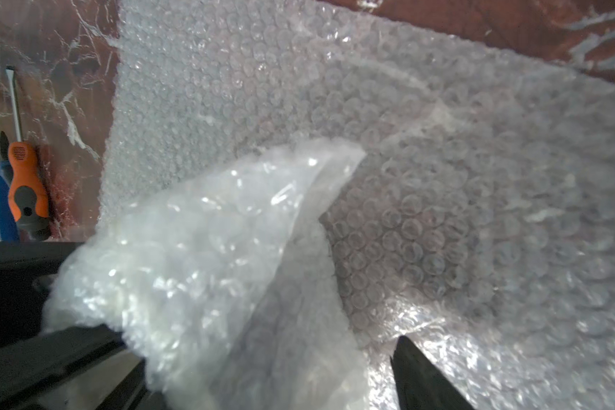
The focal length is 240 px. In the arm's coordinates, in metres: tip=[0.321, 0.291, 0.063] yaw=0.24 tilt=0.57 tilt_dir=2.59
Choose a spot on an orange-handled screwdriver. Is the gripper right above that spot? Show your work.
Orange-handled screwdriver: at (28, 200)
Going straight down, the gripper lands at: (341, 299)
Offset right in the picture ≈ -0.372 m
Offset up in the picture ≈ 0.048 m
Picture right, in the arm's axes = (cos(yaw), sin(yaw)) = (cos(0.24), sin(0.24)) = (0.971, 0.238)
Picture up, in the arm's axes = (-sin(yaw), cos(yaw)) = (-0.238, 0.971)
Move = offset right * picture right + offset up * picture up = -0.372 * (0.971, 0.238) + 0.048 * (-0.238, 0.971) = (-0.373, -0.042) m
Target = tip + move = (0.321, 0.291) + (-0.373, -0.042) = (-0.052, 0.249) m
Length of the move = sqrt((-0.373)^2 + (-0.042)^2) = 0.375 m
Lined up (within 0.02 m)? 0.375 >= 0.02, so no
